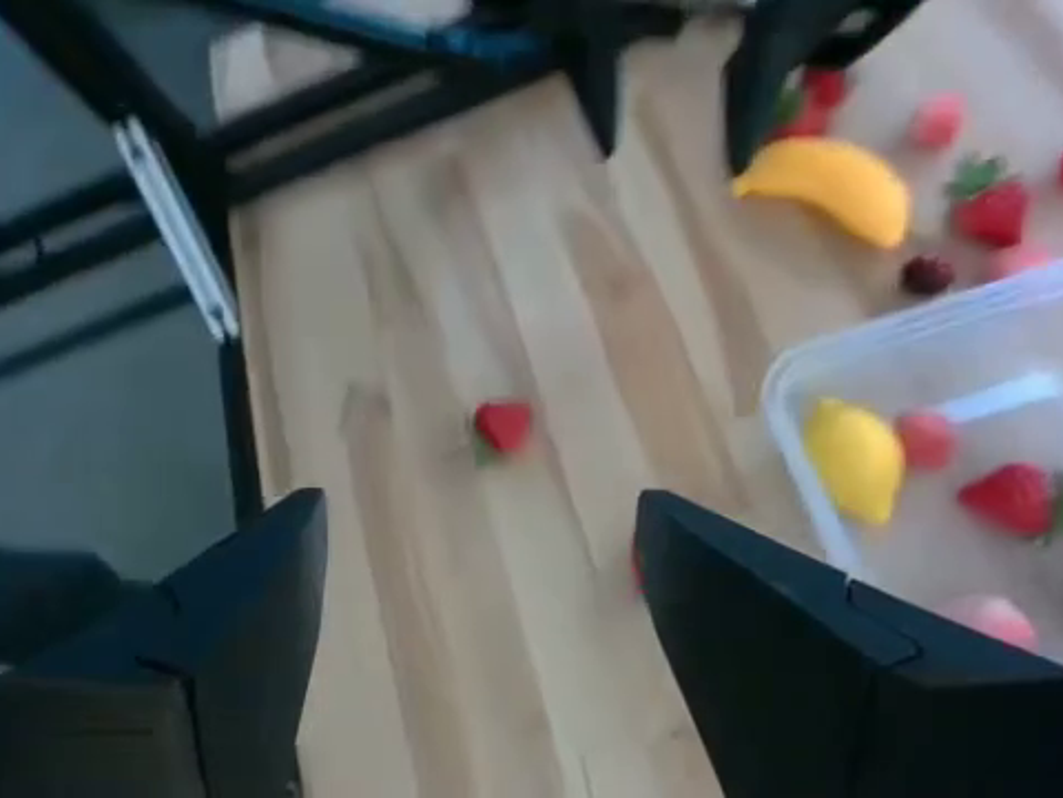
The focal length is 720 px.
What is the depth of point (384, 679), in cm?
39.7
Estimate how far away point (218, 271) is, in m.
0.506
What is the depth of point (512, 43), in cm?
49.5
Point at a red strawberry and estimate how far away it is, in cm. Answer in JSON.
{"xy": [1008, 497], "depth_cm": 32.0}
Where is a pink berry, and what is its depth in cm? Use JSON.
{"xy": [926, 428], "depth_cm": 34.3}
